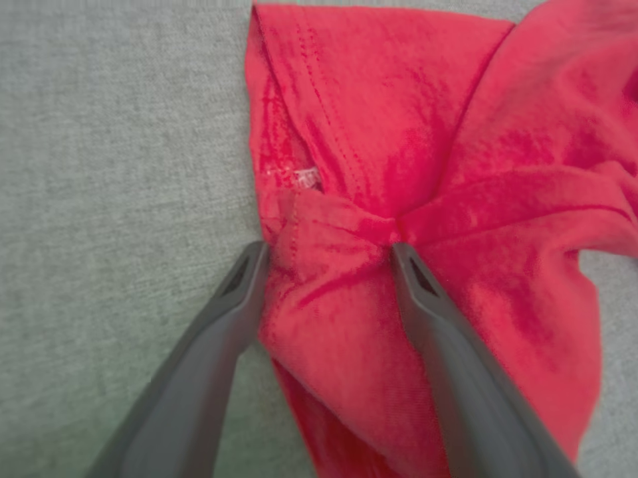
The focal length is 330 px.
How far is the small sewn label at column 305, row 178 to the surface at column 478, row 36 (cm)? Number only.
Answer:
9.9
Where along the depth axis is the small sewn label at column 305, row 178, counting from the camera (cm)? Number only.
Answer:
10.9
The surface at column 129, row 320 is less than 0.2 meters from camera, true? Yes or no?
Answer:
yes
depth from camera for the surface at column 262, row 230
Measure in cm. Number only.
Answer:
10.4
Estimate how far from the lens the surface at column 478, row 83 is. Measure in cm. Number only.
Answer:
12.1
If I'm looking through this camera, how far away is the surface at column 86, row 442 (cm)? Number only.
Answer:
8.4
